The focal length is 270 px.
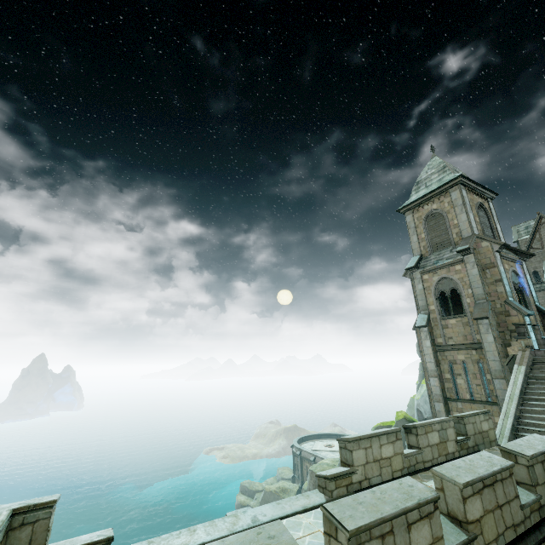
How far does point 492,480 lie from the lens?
588 centimetres

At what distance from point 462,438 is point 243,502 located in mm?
45556

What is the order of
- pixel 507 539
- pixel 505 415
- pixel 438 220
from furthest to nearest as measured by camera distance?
pixel 438 220 → pixel 505 415 → pixel 507 539

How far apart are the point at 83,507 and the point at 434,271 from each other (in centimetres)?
8657

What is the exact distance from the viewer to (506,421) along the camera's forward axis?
12.8 m

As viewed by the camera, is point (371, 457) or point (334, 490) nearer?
point (334, 490)

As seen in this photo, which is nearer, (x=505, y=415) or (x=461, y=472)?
(x=461, y=472)

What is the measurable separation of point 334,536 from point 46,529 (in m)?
5.04

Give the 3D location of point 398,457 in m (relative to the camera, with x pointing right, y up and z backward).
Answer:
(4.19, -6.18, -9.09)

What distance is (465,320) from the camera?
63.0ft

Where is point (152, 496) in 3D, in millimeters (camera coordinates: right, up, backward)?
(-27015, -50307, -61094)

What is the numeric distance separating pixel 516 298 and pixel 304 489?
2066 cm

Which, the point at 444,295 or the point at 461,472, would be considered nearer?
the point at 461,472

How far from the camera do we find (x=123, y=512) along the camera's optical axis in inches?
2303

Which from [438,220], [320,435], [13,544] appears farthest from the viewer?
[320,435]

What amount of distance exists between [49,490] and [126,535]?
4199cm

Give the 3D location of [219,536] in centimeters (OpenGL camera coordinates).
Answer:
(-118, -585, -605)

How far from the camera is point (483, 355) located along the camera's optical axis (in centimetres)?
1798

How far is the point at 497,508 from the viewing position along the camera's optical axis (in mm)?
5711

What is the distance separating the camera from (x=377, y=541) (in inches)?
165

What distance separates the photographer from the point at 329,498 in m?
7.57

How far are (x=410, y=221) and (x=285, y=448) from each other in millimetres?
77928

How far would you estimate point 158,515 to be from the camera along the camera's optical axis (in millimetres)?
57844
